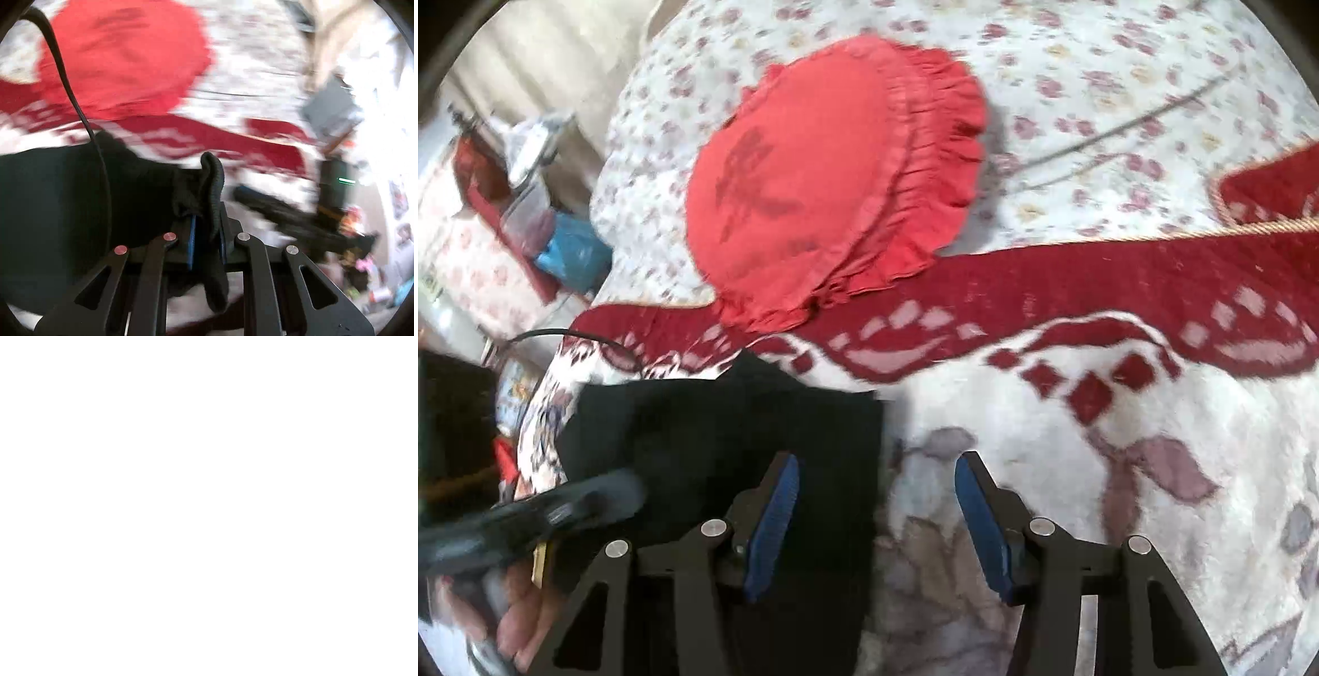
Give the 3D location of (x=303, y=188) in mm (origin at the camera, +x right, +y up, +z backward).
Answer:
(354, -68, -492)

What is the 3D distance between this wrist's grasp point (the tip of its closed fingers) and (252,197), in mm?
64

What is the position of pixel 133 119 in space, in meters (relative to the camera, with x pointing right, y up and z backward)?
(-0.128, 0.087, -0.252)

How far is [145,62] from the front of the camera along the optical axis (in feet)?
0.725

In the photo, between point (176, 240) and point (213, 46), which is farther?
point (213, 46)

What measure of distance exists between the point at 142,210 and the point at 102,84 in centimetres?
21.2

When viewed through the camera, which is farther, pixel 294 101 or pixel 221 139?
pixel 294 101

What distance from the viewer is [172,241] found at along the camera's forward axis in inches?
2.92

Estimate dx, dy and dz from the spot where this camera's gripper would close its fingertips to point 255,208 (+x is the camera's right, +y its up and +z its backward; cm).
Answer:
(5.4, -0.8, -3.1)

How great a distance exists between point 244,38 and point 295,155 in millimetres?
463

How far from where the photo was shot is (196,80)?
13.78 inches

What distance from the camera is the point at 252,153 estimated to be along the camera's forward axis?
1.432 feet

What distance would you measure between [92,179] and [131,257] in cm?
12.2

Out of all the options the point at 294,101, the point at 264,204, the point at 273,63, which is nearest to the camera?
the point at 264,204

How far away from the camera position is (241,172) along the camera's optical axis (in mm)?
356

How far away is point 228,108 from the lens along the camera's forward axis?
0.530 meters

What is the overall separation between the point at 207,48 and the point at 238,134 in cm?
26.3

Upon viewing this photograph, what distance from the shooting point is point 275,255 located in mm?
67

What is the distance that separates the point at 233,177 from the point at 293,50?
0.621 m

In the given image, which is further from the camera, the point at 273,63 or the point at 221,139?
the point at 273,63

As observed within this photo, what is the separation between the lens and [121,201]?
0.153 meters

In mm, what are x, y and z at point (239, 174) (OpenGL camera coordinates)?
(77, -13, -348)

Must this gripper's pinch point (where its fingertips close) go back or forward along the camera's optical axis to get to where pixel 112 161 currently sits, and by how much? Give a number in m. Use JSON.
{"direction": "forward", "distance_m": 0.033}

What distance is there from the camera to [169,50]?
0.773ft

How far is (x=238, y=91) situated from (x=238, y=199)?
457 mm

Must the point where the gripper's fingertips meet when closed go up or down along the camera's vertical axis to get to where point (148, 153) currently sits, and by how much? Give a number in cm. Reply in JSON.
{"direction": "up", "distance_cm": 5.8}

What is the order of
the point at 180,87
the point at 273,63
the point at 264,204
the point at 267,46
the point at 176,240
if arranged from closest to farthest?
the point at 176,240
the point at 264,204
the point at 180,87
the point at 267,46
the point at 273,63
